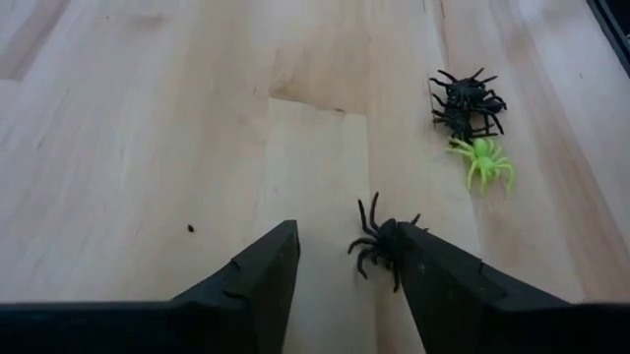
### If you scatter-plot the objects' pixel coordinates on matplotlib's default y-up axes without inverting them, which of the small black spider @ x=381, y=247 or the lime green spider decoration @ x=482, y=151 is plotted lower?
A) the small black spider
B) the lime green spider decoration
B

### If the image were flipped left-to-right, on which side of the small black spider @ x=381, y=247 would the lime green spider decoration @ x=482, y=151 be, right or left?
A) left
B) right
A

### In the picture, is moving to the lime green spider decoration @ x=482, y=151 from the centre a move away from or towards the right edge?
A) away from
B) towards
B

